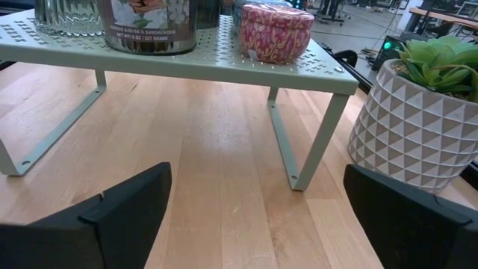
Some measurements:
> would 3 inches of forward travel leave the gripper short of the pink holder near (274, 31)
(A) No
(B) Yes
B
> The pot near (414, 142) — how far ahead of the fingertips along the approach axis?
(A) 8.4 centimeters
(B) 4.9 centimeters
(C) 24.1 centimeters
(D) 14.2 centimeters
D
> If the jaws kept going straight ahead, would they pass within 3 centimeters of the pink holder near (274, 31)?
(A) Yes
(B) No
B
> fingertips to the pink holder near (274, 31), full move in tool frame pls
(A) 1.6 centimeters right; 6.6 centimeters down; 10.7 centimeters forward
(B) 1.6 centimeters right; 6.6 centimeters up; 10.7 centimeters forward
B
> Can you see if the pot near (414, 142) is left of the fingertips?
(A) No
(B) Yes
A
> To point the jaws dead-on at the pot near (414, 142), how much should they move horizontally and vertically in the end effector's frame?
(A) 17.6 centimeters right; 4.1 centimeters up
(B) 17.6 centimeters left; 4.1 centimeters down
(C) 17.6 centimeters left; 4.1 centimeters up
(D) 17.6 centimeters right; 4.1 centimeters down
D
